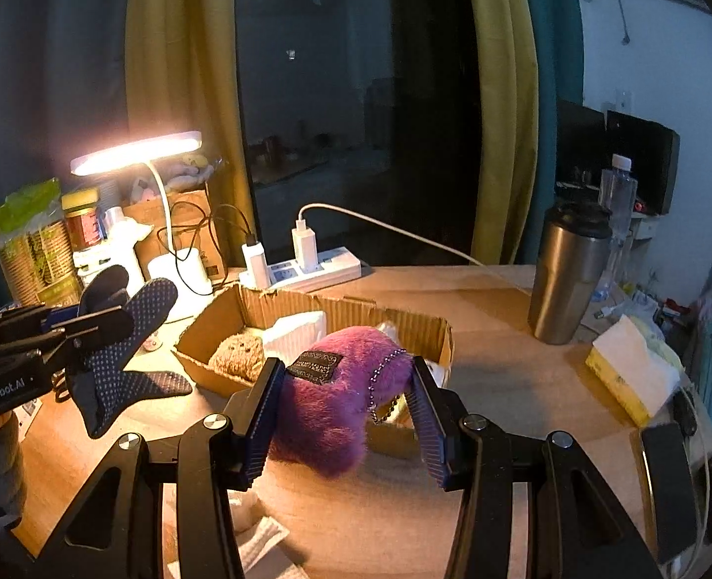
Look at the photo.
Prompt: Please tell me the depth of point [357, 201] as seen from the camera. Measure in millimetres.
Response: 882 mm

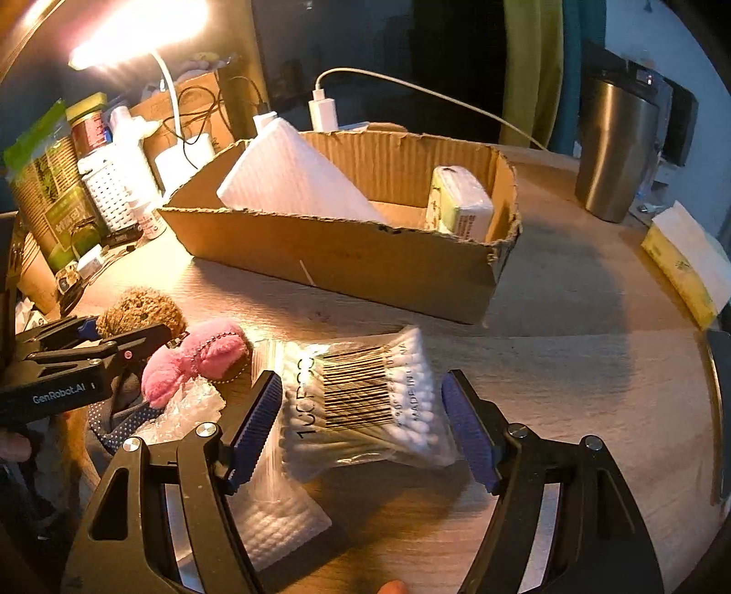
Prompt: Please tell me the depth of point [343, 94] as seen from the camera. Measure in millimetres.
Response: 611 mm

